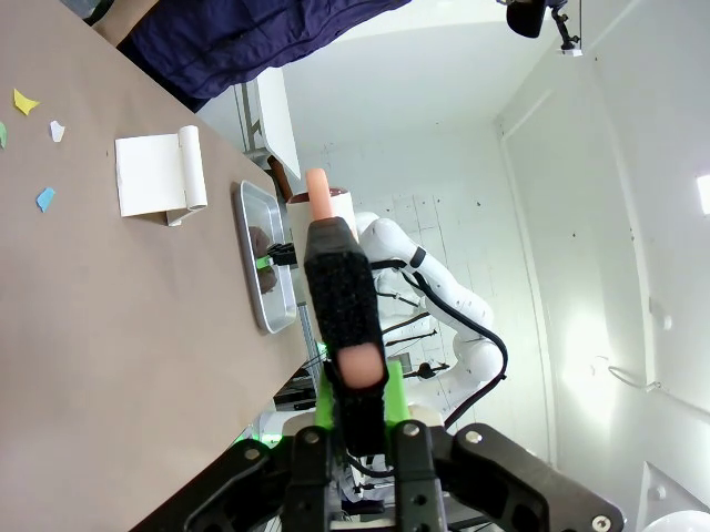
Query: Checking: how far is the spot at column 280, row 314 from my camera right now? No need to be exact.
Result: 104 centimeters
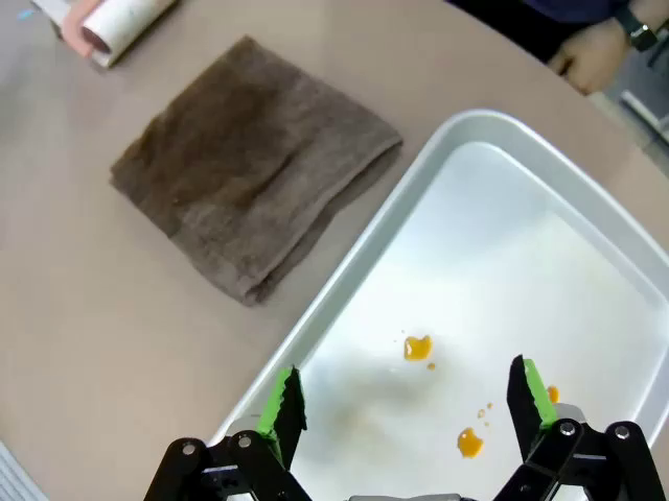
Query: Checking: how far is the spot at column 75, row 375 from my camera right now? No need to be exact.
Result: 24 centimeters
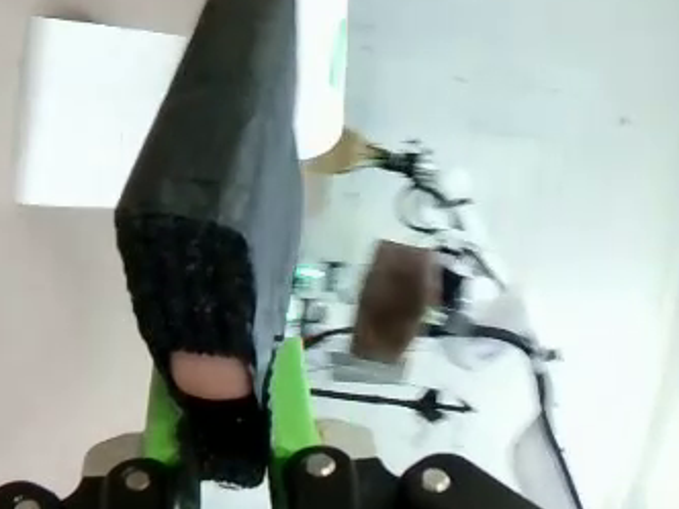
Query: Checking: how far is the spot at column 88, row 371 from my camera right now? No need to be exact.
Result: 52 centimeters
